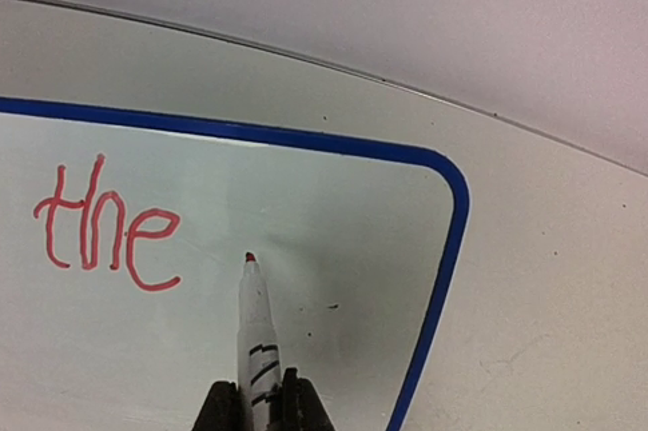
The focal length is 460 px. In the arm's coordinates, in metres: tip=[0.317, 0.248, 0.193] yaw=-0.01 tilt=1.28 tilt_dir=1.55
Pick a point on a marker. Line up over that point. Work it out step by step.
Marker: pixel (261, 375)
Going straight down, the gripper lands at: (269, 400)
Error right in the image ≈ -0.002 m
Error up in the image ≈ 0.004 m
Image right, in the arm's axes = (cos(yaw), sin(yaw)) = (cos(-0.01), sin(-0.01)) = (1.000, -0.010)
Image up, in the arm's axes = (-sin(yaw), cos(yaw)) = (0.010, 1.000)
Move = error right × image right + error up × image up = -0.002 × (1.000, -0.010) + 0.004 × (0.010, 1.000) = (-0.002, 0.004) m
Target = tip + move = (0.317, 0.248) + (-0.002, 0.004) = (0.315, 0.252) m
Distance to move = √((-0.002)² + 0.004²) = 0.004 m
Lined up before the move (within 0.02 m)? 0.004 < 0.02, so yes
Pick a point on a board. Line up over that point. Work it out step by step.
Board: pixel (50, 282)
Going straight down, the gripper lands at: (269, 400)
Error right in the image ≈ -0.088 m
Error up in the image ≈ 0.063 m
Image right, in the arm's axes = (cos(yaw), sin(yaw)) = (cos(-0.01), sin(-0.01)) = (1.000, -0.010)
Image up, in the arm's axes = (-sin(yaw), cos(yaw)) = (0.010, 1.000)
Move = error right × image right + error up × image up = -0.088 × (1.000, -0.010) + 0.063 × (0.010, 1.000) = (-0.087, 0.064) m
Target = tip + move = (0.317, 0.248) + (-0.087, 0.064) = (0.230, 0.312) m
Distance to move = √((-0.087)² + 0.064²) = 0.108 m
Lined up before the move (within 0.02 m)? 0.108 ≥ 0.02, so no
